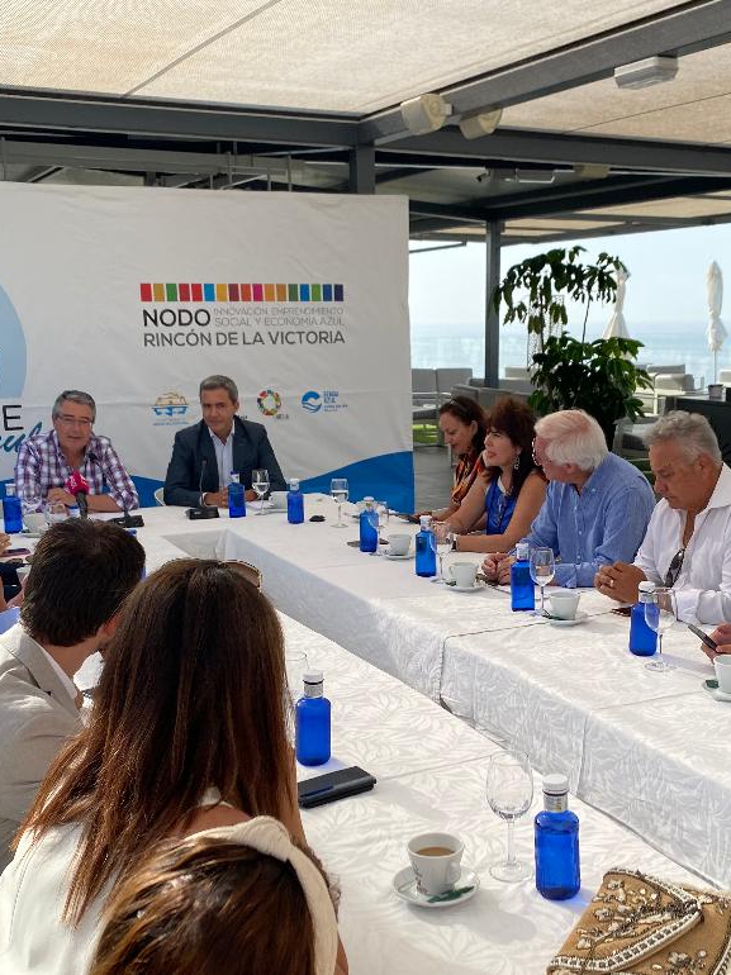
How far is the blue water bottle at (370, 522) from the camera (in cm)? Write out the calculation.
Edges: (369, 497), (367, 553)
True size ≈ 22.0 cm
Apparent size = √((369 − 367)² + (553 − 497)²) = 56 px
Focal length ≈ 1050 px
Depth = focal length × true size ÷ apparent size = 1050 × 22.0 ÷ 56 = 412.5 cm
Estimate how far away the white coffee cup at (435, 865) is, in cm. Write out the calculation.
Edges: (435, 832), (435, 898)
True size ≈ 10.0 cm
Apparent size = 898 − 832 = 66 px
Depth = focal length × true size ÷ apparent size = 1050 × 10.0 ÷ 66 = 159.1 cm
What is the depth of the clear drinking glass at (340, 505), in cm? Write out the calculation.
Edges: (338, 477), (344, 527)
True size ≈ 23.3 cm
Apparent size = √((344 − 338)² + (527 − 477)²) = 50 px
Depth = focal length × true size ÷ apparent size = 1050 × 23.3 ÷ 50 = 489.3 cm
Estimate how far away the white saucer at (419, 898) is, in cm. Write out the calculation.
Edges: (392, 885), (478, 889)
True size ≈ 13.2 cm
Apparent size = √((478 − 392)² + (889 − 885)²) = 86 px
Depth = focal length × true size ÷ apparent size = 1050 × 13.2 ÷ 86 = 161.2 cm
